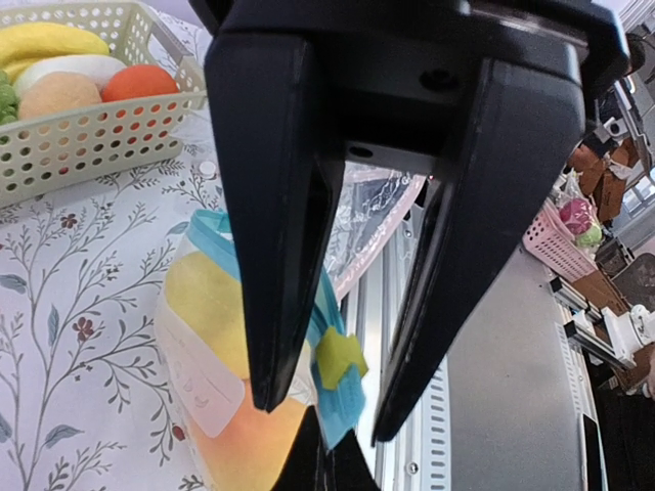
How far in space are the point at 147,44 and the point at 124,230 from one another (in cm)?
21.4

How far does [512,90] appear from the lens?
46mm

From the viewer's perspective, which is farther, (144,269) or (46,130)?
(144,269)

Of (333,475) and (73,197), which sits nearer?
(333,475)

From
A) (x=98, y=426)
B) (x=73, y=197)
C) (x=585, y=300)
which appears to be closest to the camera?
(x=98, y=426)

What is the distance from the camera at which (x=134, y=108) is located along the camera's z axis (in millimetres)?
219

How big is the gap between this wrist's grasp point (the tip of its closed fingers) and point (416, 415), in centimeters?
23.0

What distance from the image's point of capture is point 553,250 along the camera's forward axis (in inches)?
24.63

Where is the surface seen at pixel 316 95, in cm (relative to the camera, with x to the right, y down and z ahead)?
(-0.1, -2.8, 6.3)

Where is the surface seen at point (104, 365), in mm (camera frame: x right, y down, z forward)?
(-139, 80, 182)

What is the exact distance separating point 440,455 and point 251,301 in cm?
29.8

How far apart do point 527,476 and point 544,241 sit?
1.530 feet

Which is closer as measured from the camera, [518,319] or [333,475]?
[333,475]

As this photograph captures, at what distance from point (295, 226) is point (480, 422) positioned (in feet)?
1.183

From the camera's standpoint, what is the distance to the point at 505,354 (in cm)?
40.5

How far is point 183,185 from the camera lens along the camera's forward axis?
300mm

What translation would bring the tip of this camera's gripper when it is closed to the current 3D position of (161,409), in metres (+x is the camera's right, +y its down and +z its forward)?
(-0.103, 0.055, 0.093)

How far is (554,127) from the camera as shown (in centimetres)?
4.6

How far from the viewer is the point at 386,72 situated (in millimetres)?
61

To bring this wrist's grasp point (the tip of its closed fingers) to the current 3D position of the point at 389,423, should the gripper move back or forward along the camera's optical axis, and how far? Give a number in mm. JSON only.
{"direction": "back", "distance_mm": 27}

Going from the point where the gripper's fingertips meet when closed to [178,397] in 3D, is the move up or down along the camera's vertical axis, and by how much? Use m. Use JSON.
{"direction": "down", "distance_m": 0.044}

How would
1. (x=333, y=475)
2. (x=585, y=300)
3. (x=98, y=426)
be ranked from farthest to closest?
1. (x=585, y=300)
2. (x=98, y=426)
3. (x=333, y=475)

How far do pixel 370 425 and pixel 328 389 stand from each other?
0.704ft

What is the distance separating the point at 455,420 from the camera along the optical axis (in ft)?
0.981

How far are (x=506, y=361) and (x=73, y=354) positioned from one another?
0.463 meters

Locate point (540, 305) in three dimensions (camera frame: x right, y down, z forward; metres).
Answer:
(0.396, 0.119, 0.548)

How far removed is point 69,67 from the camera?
0.759 feet
